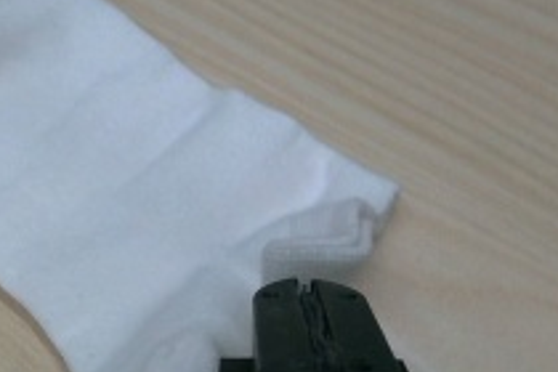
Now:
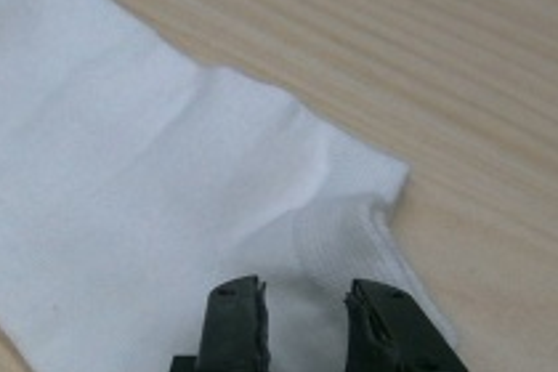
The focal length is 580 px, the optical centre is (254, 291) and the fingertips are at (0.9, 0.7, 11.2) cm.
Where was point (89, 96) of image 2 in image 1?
[109, 107]
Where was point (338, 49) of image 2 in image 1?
[310, 60]
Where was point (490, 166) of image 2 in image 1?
[439, 168]
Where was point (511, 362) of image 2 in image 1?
[448, 338]
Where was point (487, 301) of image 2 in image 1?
[430, 286]
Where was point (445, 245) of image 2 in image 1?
[396, 237]
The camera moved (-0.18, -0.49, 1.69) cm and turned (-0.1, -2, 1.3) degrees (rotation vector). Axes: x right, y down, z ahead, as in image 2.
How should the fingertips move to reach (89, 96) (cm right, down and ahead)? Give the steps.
In image 1: (109, 107)
Lens distortion: too large to triangulate
Depth by eye ~ 14.3 cm
Right of the camera = (x - centre x) * depth / focal length = (89 - 254) * 14.3 / 580 = -4.1 cm
Down from the camera = (y - centre y) * depth / focal length = (96 - 291) * 14.3 / 580 = -4.8 cm
Offset = (right, down, depth) - fingertips = (-4.1, -4.8, 14.3) - (0.9, 0.7, 11.2) = (-5.0, -5.5, 3.1) cm
Would the fingertips close on that exact spot? no
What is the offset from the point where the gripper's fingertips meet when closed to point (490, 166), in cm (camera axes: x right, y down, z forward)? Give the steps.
In image 1: (439, 168)
Lens distortion: small
Corrected for the turn = (439, 168) rotated by (0.1, 2, -1.3) degrees = (459, 161)
Disparity in x = 459 - 490 = -31 px
Pixels from centre = 459 - 254 = 205 px
Depth = (focal length * move right - pixels from centre * move ahead) / disparity = (580 * (-0.18) - 205 * 1.69) / (-31) = (-104.4 - 346.45) / (-31) = -450.85 / (-31) = 14.5 cm
Right of the camera = (x - centre x) * depth / focal length = (490 - 254) * 14.5 / 580 = 5.9 cm
Down from the camera = (y - centre y) * depth / focal length = (166 - 291) * 14.5 / 580 = -3.1 cm
Offset = (right, down, depth) - fingertips = (5.9, -3.1, 14.5) - (0.9, 0.7, 11.2) = (5.0, -3.8, 3.3) cm
Would the fingertips close on that exact spot? no
